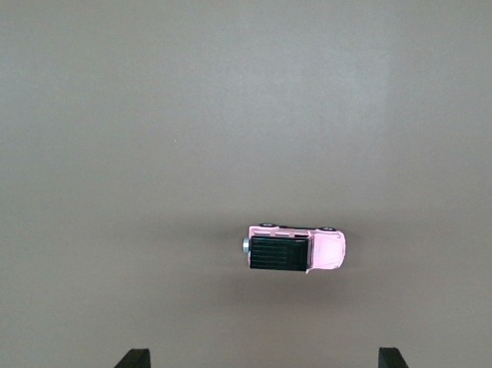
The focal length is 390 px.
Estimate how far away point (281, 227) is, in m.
0.502
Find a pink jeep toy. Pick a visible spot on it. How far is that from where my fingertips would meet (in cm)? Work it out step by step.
Where the fingertips would meet: pixel (265, 355), depth ~ 16.4 cm
Pink jeep toy: pixel (273, 247), depth ~ 46.7 cm
Ahead = object depth - fingertip depth = 46.7 - 16.4 = 30.3 cm
Right of the fingertips ~ -0.8 cm
Down from the fingertips ~ -1.6 cm
Total distance = sqrt(ahead**2 + right**2 + down**2) = sqrt(30.3**2 + (-0.8)**2 + (-1.6)**2) = 30.4 cm
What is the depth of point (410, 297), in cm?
53.4
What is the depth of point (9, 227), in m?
0.519
